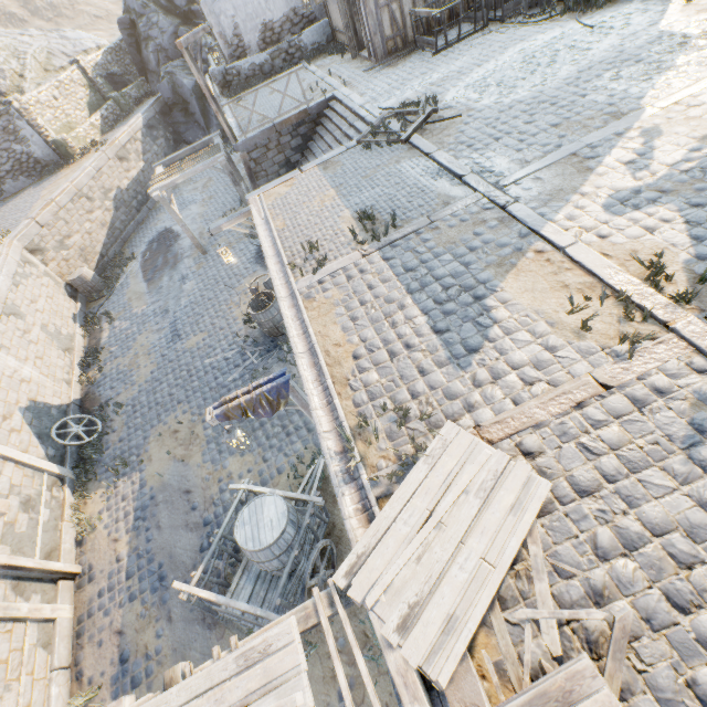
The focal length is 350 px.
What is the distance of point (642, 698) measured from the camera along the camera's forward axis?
2.57 m

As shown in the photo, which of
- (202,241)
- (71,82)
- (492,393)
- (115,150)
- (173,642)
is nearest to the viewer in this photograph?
(492,393)

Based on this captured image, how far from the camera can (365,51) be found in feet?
46.1

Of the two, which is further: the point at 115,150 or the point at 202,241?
the point at 115,150

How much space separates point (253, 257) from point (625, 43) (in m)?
12.4

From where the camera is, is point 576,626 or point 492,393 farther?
point 492,393

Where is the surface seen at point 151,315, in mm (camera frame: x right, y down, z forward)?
(-7998, -1512, 14023)

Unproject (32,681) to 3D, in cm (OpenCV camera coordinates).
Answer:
(-595, 608, 656)

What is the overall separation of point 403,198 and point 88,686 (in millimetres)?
11491

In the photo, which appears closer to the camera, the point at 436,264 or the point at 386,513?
the point at 386,513

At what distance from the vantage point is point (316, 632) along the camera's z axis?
244 inches

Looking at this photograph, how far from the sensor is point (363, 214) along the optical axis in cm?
721

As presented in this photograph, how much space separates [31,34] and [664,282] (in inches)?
1720

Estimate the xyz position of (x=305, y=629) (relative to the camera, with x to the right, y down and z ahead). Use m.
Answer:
(-0.45, 2.60, 3.34)

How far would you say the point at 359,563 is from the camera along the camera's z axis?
11.2 ft

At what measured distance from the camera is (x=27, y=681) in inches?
255

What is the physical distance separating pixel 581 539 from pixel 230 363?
32.2 feet

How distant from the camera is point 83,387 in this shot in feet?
41.4

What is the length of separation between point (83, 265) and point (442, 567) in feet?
67.0

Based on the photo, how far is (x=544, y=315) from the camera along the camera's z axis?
184 inches

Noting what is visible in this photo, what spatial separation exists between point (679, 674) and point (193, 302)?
14.6 m

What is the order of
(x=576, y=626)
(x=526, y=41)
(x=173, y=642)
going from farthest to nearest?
1. (x=526, y=41)
2. (x=173, y=642)
3. (x=576, y=626)

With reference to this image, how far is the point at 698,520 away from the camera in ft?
9.95
